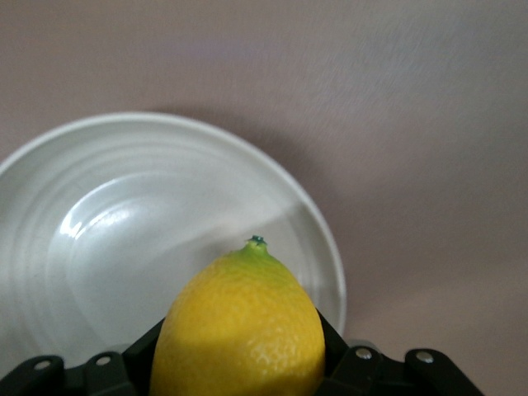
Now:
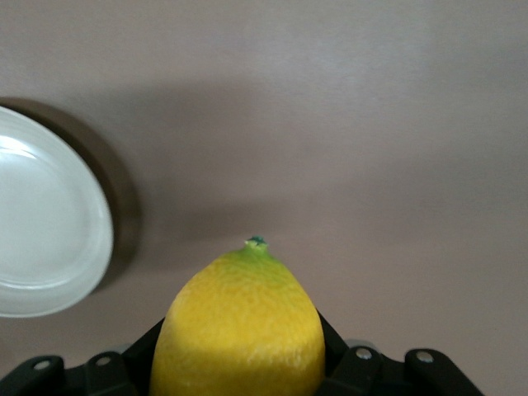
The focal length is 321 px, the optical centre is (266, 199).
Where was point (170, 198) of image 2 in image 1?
[404, 202]
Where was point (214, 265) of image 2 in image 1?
moved
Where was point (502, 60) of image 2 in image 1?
out of view
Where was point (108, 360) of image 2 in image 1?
on the gripper
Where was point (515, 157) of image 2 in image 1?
out of view
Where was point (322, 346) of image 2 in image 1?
on the gripper
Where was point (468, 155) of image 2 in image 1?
out of view
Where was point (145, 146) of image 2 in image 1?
[357, 124]
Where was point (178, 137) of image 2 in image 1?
[408, 96]
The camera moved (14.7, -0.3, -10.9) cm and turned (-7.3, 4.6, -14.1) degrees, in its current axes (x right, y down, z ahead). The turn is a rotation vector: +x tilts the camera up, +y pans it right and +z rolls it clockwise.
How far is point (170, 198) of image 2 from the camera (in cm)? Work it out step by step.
In image 1: (404, 202)
Lens distortion: small
Without the rotation = (404, 202) rotated by (7.3, -4.6, 14.1) degrees = (375, 191)
Shift in x = 375 - 170 = 205 px
Pixels from centre = 375 - 266 = 109 px
Depth = (focal length * move right - pixels from centre * move ahead) / shift = (321 * 14.7 - 109 * (-10.9)) / 205 = (4718.7 - (-1188.1)) / 205 = 5906.8 / 205 = 28.8 cm
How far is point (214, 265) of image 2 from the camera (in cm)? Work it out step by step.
In image 1: it moved, so can't triangulate
Estimated depth: about 12.7 cm
